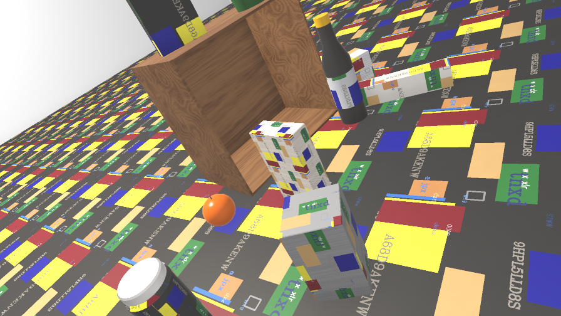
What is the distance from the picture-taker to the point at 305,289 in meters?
0.442

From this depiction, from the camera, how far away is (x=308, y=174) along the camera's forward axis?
0.507 metres

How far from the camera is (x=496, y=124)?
1.794ft

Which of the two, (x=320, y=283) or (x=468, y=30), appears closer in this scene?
(x=320, y=283)

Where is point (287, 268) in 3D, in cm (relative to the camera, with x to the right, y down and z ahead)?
(1.0, 15.9, 48.5)

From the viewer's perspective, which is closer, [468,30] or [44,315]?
[44,315]

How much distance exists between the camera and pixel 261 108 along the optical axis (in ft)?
2.899

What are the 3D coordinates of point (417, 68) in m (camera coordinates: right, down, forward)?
(0.292, -0.191, 0.710)

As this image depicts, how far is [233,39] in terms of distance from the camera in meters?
0.801

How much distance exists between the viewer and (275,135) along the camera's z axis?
49.4 cm

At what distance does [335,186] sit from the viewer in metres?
0.389

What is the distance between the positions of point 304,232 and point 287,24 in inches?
21.10

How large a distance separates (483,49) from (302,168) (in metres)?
0.567

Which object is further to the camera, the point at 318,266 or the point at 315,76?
the point at 315,76

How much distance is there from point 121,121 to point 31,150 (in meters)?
0.792

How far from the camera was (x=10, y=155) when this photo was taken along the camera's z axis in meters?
2.139

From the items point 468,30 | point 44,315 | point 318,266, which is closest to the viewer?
point 318,266

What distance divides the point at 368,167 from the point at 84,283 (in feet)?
1.951

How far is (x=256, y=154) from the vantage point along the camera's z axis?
2.587 feet

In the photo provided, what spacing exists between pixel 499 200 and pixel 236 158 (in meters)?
0.550

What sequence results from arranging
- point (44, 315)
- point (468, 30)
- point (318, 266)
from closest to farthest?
point (318, 266) → point (44, 315) → point (468, 30)

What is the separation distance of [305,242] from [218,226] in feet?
0.956

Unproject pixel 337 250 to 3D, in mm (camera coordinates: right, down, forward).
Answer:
(61, 100, 361)
